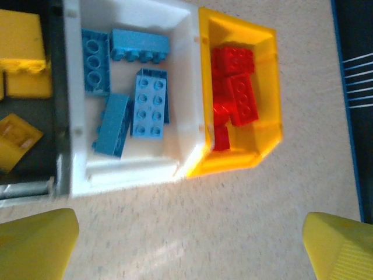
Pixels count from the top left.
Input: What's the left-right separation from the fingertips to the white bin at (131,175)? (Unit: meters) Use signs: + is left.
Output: +0.058
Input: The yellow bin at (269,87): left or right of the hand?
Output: right
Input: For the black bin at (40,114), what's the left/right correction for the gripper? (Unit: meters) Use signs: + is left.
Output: +0.146
